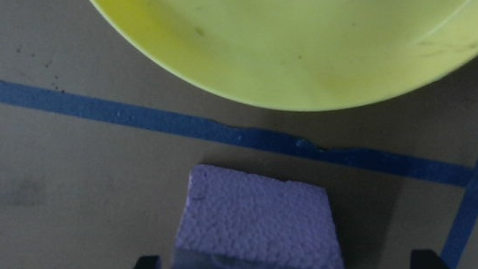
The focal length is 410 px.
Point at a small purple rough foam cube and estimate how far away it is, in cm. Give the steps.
Pixel: (257, 251)
Edges: (175, 241), (343, 267)
Span in pixels = √((343 − 175)² + (267 − 241)²) = 170 px
True span ≈ 5.4 cm
Distance from the camera = focal length × true span / span in pixels = 410 × 5.4 / 170 = 13.0 cm
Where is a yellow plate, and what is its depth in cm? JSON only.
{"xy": [357, 26], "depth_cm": 15.7}
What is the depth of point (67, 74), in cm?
17.0
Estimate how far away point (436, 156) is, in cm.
17.8
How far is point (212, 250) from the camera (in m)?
0.127
